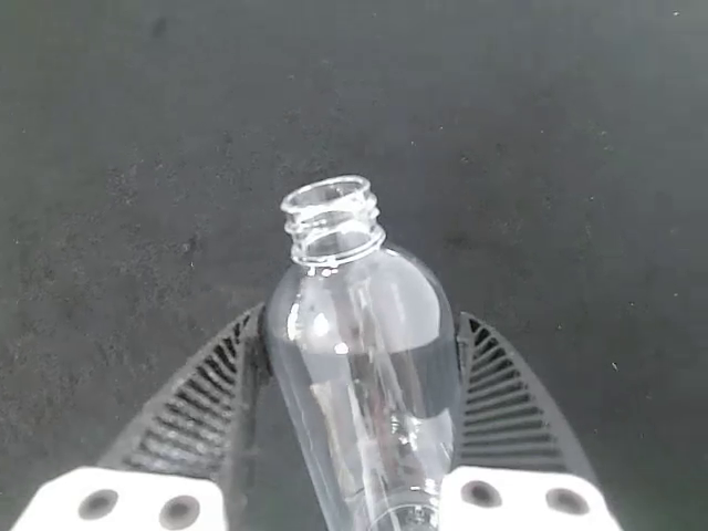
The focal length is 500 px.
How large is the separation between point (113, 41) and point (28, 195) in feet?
0.395

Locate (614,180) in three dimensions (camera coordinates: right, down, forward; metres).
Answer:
(0.148, -0.044, 0.280)

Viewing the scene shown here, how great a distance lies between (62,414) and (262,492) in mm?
116

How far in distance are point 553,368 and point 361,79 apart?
0.669ft

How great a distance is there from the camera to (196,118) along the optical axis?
0.319 metres

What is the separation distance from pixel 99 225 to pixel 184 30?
0.146 meters

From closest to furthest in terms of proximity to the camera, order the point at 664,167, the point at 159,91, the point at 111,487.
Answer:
the point at 111,487 < the point at 664,167 < the point at 159,91

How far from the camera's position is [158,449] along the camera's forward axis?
8.9cm

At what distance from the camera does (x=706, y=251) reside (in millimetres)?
265

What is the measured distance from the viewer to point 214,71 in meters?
0.329

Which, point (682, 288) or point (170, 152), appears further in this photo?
point (170, 152)

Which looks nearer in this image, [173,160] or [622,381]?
[622,381]

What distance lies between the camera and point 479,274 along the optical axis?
271 millimetres

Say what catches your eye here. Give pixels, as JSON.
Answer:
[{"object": "uncapped bottle", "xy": [333, 221]}]

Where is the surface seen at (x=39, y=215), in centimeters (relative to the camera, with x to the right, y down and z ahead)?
(-18.8, -2.8, 30.7)

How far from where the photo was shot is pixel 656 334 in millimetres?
255

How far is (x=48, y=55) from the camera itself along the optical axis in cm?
34.7

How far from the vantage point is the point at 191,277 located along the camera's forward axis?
28.5cm
